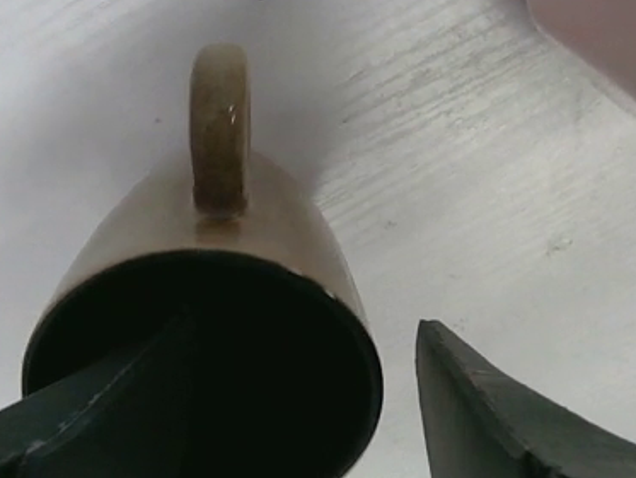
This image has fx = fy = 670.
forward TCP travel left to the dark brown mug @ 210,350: 1cm.
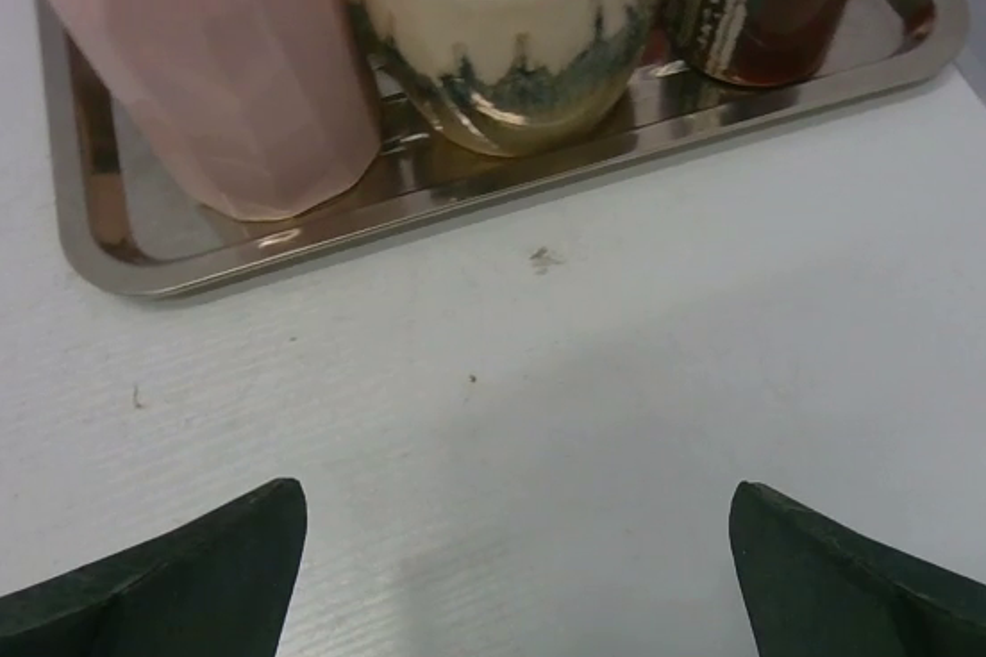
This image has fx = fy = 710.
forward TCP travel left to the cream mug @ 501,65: 14cm.
